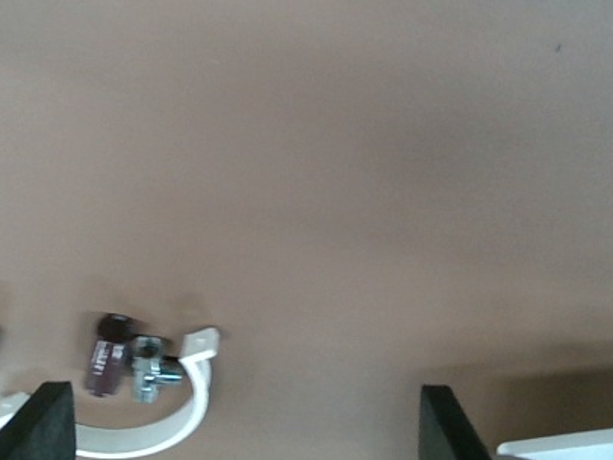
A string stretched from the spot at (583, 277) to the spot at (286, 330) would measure 9.1 inches.
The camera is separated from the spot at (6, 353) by 17.8 inches.
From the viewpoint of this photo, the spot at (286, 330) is 18.2 inches away.
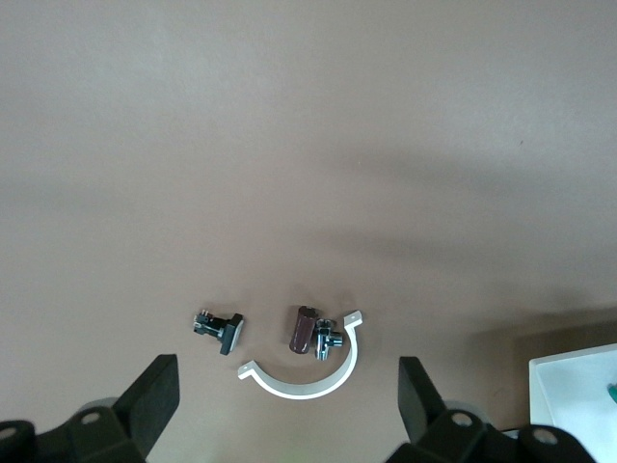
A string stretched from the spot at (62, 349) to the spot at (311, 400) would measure 14.9 inches.
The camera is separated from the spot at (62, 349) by 21.4 inches.
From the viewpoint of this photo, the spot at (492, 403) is 23.4 inches away.
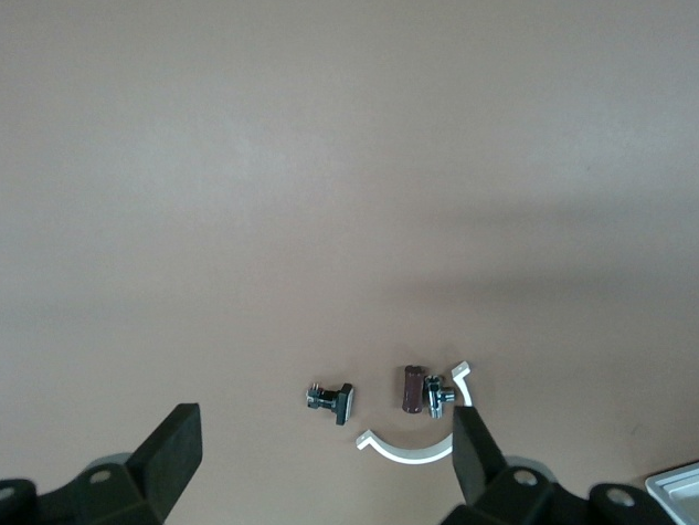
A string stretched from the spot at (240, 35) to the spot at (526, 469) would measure 23.0 inches.
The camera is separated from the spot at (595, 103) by 21.2 inches.
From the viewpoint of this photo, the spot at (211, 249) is 23.5 inches away.
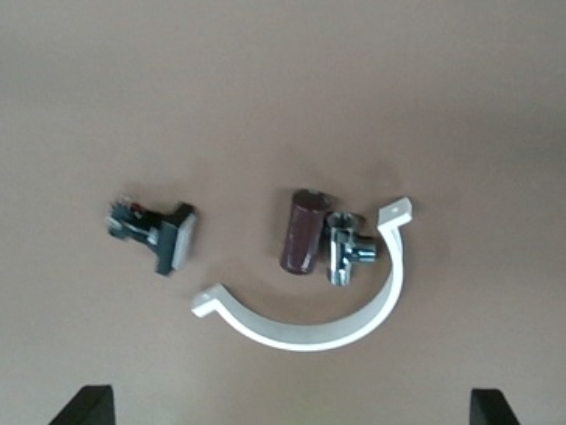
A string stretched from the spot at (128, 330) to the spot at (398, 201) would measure 10.7 inches.
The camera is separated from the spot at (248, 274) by 20.0 inches.
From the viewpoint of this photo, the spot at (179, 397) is 23.4 inches away.
